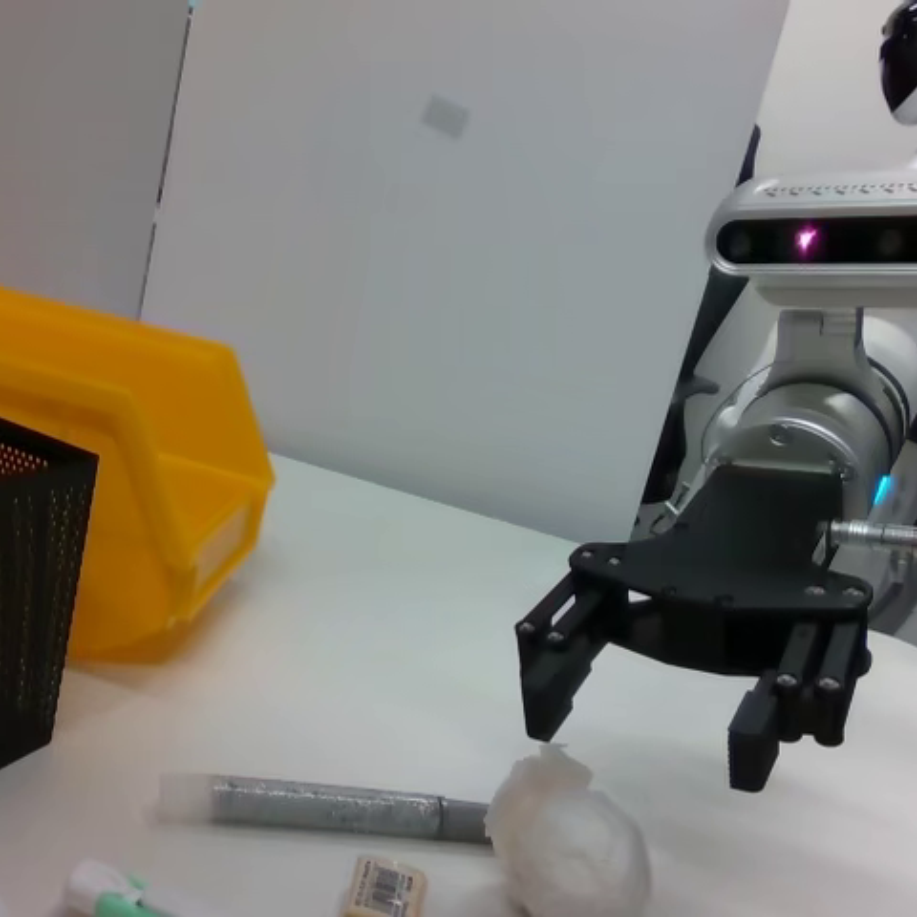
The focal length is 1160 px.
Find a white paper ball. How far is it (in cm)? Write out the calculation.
Position in the image: (572, 841)
Endpoints: (486, 830), (640, 830)
Apparent size = 640 - 486 = 154 px
Physical size ~ 4.9 cm
Depth = focal length * physical size / apparent size = 1160 * 4.9 / 154 = 36.9 cm
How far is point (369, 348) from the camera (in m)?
0.86
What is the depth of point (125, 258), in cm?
84.6
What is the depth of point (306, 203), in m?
0.85
